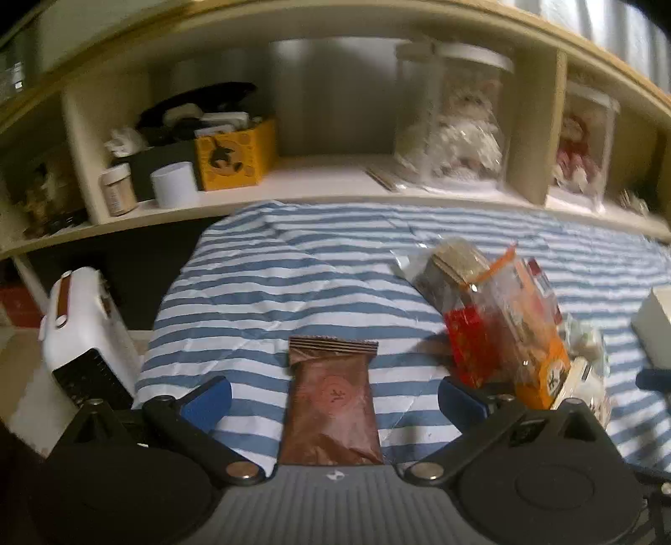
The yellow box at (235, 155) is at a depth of 41 centimetres.
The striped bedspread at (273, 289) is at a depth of 25 centimetres.
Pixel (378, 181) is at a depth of 43 centimetres.
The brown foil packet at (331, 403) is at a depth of 17 centimetres.
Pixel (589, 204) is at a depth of 39 centimetres.
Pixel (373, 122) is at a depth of 57 centimetres.
